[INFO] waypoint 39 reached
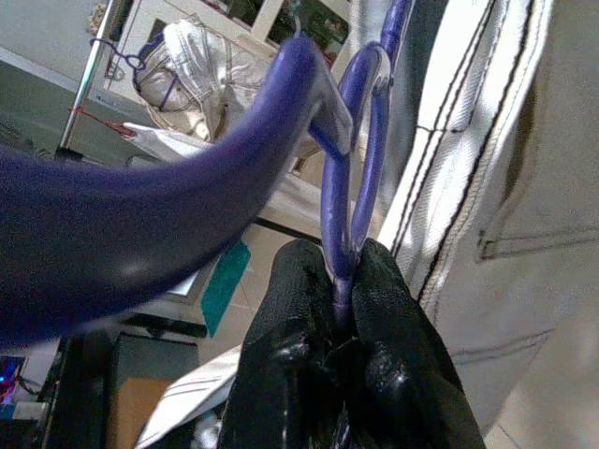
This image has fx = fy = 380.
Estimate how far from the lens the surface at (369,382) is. 6.1 cm
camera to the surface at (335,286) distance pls 7.5 cm
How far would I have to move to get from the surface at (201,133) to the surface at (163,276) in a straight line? 82.6 cm
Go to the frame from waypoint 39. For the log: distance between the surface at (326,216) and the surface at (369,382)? 2.9 cm
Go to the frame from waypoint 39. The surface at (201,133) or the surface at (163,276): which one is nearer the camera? the surface at (163,276)
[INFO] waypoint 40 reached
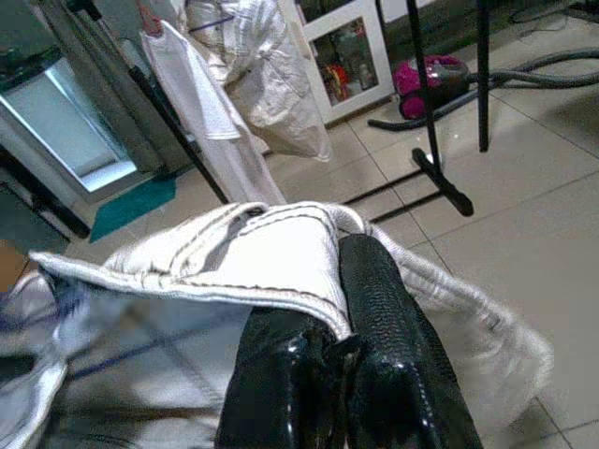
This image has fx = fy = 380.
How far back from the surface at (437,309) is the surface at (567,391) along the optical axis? 61.0 cm
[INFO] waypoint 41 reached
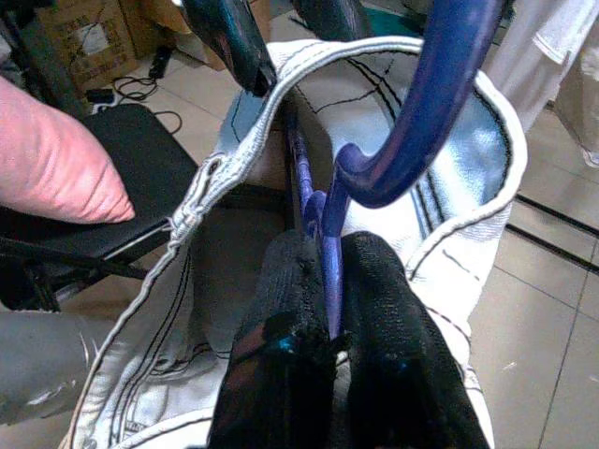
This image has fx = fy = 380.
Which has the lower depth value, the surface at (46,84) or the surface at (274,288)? the surface at (274,288)
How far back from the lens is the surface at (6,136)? 51.7 cm
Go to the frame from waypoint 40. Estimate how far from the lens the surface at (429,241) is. 106.0 cm
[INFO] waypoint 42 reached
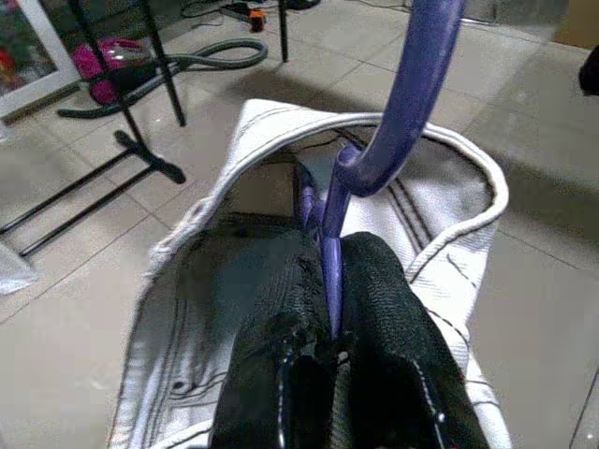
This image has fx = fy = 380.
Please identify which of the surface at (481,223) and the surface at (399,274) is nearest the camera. the surface at (399,274)
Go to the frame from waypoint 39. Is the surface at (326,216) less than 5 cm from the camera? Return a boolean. false
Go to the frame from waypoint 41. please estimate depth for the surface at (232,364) 6.3 cm
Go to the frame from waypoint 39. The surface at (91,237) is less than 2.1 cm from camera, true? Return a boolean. false
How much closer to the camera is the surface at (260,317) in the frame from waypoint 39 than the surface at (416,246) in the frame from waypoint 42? 4.8 cm
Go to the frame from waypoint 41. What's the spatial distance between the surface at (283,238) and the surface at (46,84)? 123.0 cm
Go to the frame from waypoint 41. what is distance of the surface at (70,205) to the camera 58.9 cm
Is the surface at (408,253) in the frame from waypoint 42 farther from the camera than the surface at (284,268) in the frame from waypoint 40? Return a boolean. true
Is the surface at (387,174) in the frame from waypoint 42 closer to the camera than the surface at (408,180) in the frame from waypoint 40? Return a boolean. true
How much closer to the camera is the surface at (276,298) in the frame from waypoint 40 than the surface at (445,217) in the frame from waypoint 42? 3.8 cm
